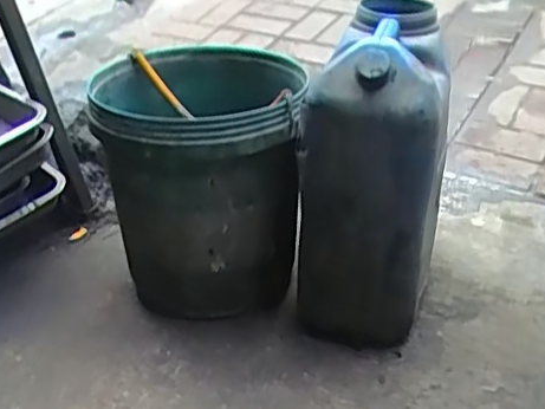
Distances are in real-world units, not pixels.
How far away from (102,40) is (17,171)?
1215 mm

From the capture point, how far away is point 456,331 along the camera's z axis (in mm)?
986

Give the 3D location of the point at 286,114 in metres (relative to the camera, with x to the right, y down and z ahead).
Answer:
(0.019, -0.119, 0.885)

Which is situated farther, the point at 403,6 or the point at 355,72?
the point at 403,6

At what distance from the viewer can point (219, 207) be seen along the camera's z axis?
0.91m

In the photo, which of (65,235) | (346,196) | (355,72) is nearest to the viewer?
(355,72)

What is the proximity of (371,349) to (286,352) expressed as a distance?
123 millimetres

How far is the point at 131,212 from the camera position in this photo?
37.55 inches

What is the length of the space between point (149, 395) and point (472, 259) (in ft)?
1.97

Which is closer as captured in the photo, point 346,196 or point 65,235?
point 346,196

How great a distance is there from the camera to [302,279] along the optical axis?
99.7cm

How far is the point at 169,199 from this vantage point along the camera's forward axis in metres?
0.88

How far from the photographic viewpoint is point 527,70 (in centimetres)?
184.0

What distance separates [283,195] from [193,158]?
153mm

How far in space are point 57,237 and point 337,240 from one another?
55.7 cm

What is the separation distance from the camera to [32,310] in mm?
1102

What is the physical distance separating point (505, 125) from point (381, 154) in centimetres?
101.0

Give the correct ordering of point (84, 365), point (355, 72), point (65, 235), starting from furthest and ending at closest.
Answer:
point (65, 235)
point (84, 365)
point (355, 72)

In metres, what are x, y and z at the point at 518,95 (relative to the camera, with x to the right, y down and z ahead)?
(0.686, -0.305, 1.845)

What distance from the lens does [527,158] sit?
4.964 ft

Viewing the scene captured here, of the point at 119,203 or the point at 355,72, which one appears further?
the point at 119,203

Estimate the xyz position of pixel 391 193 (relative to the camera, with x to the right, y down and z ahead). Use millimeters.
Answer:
(149, -14, 830)

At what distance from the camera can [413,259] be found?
0.86 m
